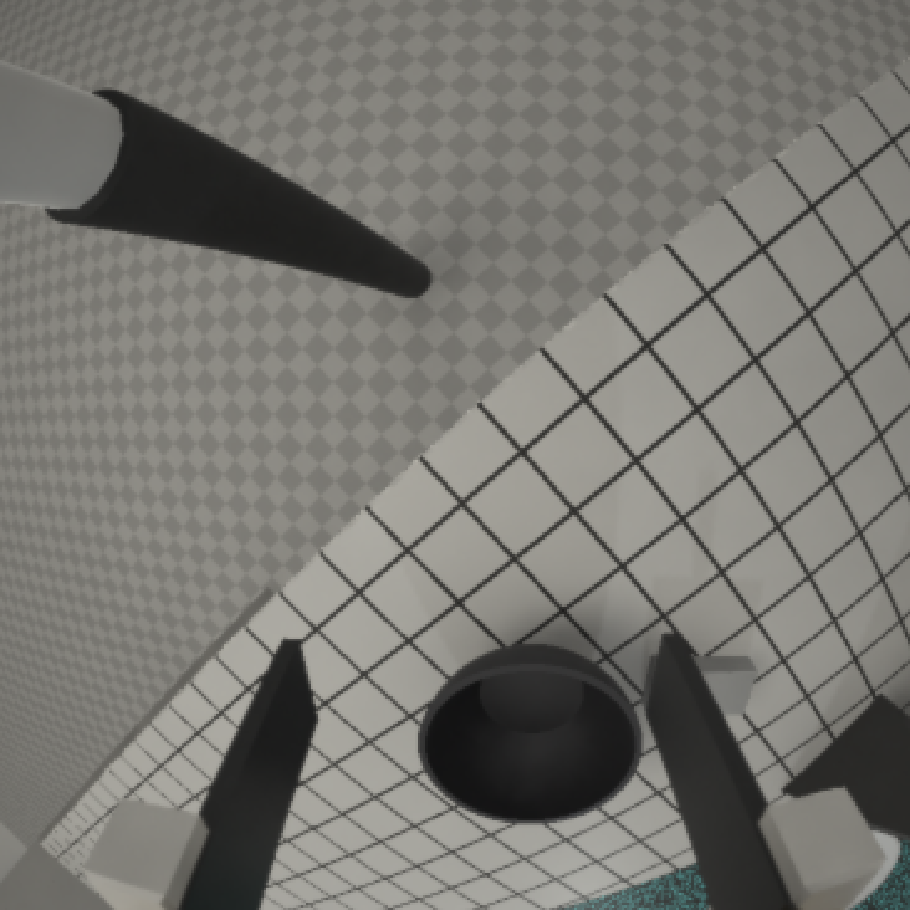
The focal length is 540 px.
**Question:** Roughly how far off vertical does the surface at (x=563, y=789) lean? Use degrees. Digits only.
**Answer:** 18

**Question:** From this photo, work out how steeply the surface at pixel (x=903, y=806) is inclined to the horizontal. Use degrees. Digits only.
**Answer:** 90

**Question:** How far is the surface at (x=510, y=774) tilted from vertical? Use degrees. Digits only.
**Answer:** 26

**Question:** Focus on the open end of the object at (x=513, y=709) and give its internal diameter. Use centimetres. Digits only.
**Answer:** 10.8

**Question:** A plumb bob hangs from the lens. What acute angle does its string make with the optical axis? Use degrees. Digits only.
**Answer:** 15

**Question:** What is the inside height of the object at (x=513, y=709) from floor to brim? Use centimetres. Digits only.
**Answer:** 5.2

